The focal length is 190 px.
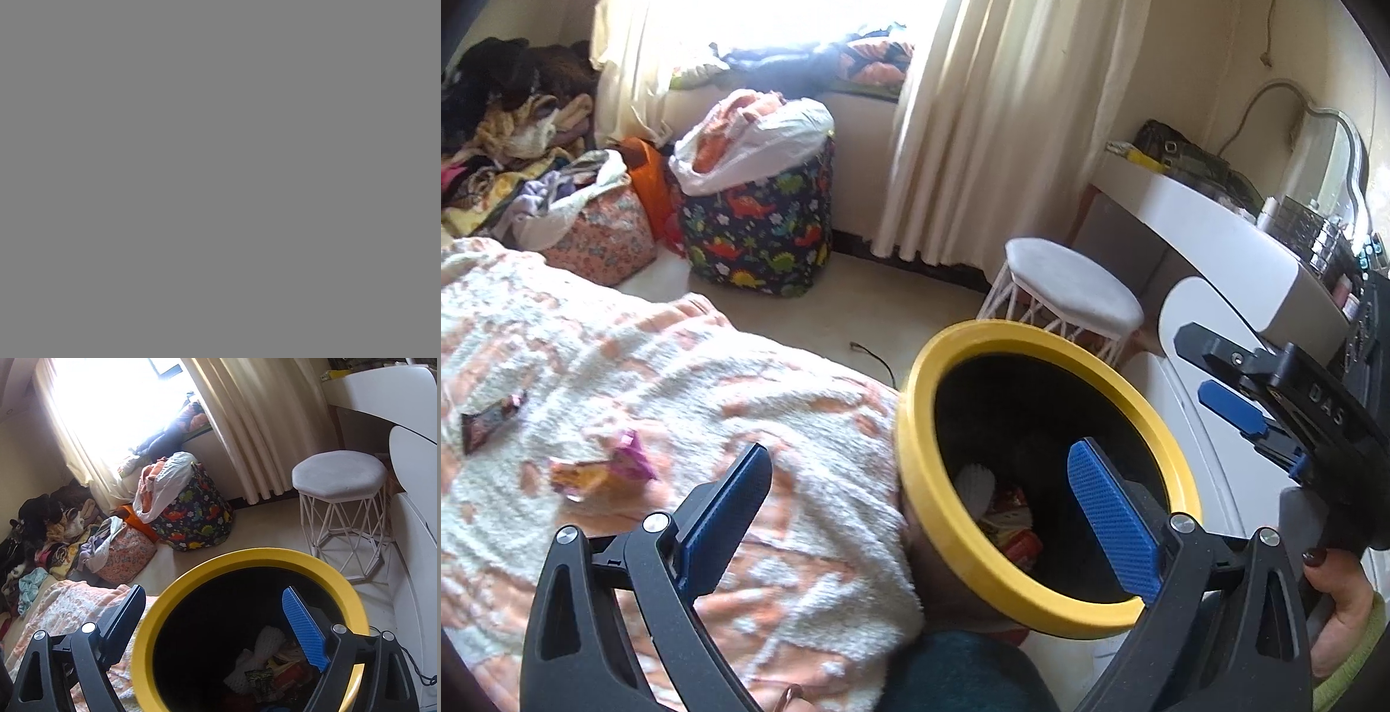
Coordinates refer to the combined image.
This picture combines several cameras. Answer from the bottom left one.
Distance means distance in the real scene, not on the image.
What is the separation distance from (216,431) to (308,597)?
3.429ft

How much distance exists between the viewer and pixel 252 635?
345 millimetres

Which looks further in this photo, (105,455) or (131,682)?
(105,455)

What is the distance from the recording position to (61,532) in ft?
4.310

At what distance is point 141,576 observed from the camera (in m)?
1.388

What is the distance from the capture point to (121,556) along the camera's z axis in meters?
1.310

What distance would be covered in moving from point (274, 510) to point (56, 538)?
1.835m

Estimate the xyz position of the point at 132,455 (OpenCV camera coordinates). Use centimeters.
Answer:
(-85.3, -80.6, 167.7)

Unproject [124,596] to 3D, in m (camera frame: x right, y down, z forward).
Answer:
(-0.213, 0.140, 0.387)

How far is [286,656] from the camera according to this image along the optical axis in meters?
0.294

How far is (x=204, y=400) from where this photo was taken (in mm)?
872

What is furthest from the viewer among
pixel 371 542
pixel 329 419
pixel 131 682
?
pixel 329 419

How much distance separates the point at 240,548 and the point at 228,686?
899 millimetres

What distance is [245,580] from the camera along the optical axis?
283mm

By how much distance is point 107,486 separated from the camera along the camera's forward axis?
149.3cm

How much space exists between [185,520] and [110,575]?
76.7cm
